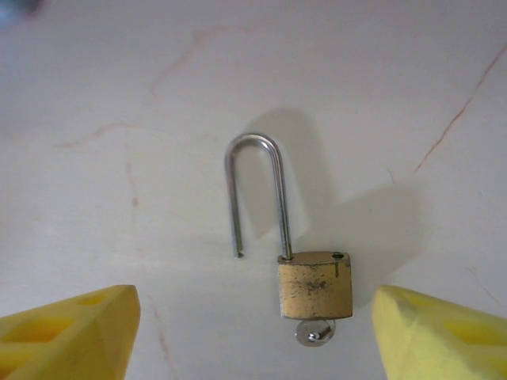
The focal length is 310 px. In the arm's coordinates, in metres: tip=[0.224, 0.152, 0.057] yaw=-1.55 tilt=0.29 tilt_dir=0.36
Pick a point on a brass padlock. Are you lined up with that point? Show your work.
Brass padlock: pixel (314, 279)
Where the gripper would land: (266, 245)
Error right in the picture: about 0.021 m
Error up in the picture: about -0.009 m
Picture right, in the arm's axes = (cos(yaw), sin(yaw)) = (cos(-1.55), sin(-1.55)) = (0.021, -1.000)
Picture up, in the arm's axes = (-sin(yaw), cos(yaw)) = (1.000, 0.021)
Move = error right * picture right + error up * picture up = 0.021 * (0.021, -1.000) + (-0.009) * (1.000, 0.021) = (-0.009, -0.021) m
New position = tip + move = (0.224, 0.152) + (-0.009, -0.021) = (0.215, 0.131) m
Distance to move = sqrt((-0.009)^2 + (-0.021)^2) = 0.023 m
Lined up (within 0.02 m)? 0.023 >= 0.02, so no
